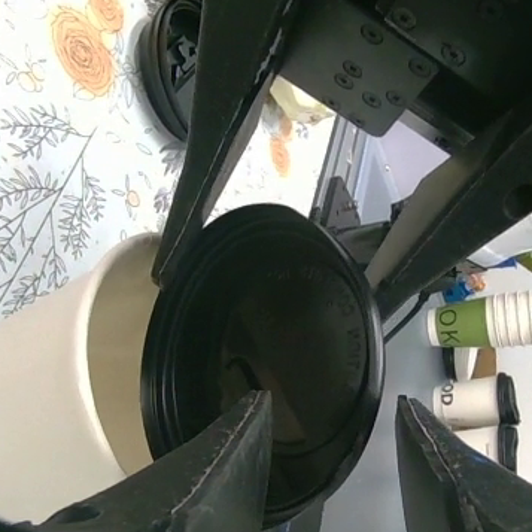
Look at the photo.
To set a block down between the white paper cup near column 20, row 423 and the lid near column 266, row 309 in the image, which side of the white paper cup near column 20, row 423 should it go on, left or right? right
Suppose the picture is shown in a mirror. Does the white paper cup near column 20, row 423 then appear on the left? no
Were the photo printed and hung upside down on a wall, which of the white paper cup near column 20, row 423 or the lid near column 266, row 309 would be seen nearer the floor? the lid
